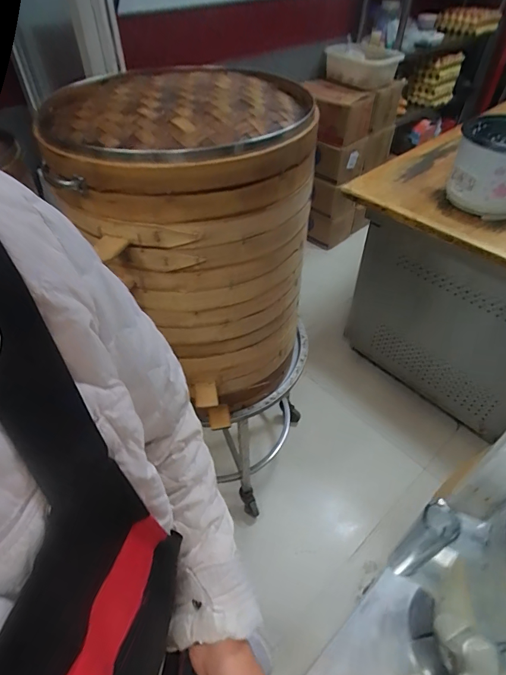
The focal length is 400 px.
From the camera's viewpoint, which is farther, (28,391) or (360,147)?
(360,147)

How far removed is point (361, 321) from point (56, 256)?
1.74 m

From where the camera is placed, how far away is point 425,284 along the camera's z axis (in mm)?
1421

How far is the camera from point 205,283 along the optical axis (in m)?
0.72

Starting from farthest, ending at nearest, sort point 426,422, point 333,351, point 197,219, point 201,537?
1. point 333,351
2. point 426,422
3. point 197,219
4. point 201,537

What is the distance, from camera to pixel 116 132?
2.044 ft

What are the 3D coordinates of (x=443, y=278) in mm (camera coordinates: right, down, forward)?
(641, -198, 1335)

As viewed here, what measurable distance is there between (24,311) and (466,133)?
54.13 inches

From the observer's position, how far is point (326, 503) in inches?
62.16

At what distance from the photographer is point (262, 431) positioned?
1713 millimetres

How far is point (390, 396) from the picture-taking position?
1737 mm

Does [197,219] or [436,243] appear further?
[436,243]

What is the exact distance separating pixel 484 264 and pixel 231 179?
0.93 metres

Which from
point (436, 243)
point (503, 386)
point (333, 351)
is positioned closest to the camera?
point (436, 243)

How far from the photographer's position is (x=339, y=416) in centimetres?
168.3

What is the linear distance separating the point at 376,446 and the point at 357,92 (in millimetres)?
1684

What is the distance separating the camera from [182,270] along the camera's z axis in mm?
694

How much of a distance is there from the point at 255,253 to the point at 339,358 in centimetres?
126.7

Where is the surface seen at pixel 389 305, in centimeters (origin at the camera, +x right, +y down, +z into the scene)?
(56.1, -13.3, 163.9)

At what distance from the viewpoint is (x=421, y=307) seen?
4.949ft

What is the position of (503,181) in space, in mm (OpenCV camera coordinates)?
(743, -464, 1177)

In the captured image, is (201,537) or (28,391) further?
(201,537)

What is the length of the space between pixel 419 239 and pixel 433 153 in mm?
521
